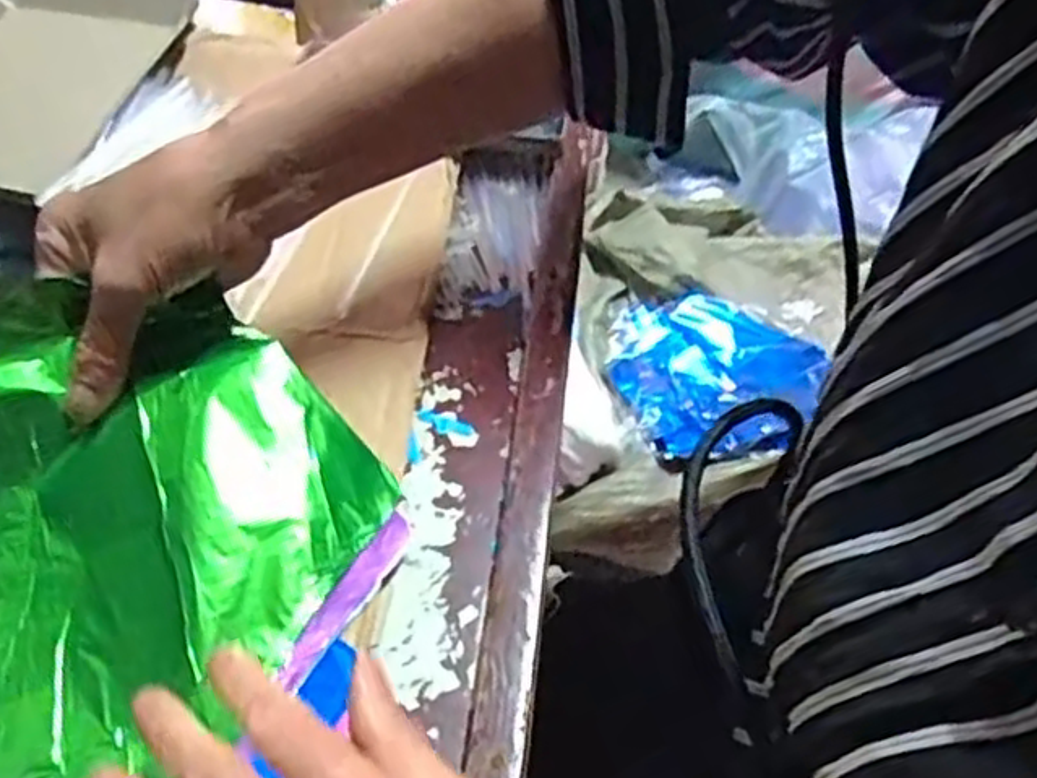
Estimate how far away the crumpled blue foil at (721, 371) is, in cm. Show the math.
Edges: (603, 372), (828, 372)
Real size ≈ 24.5 cm
Size in pixels = 828 - 603 = 225 px
Focal length ≈ 990 px
Depth = focal length × real size / size in pixels = 990 × 24.5 / 225 = 107.8 cm
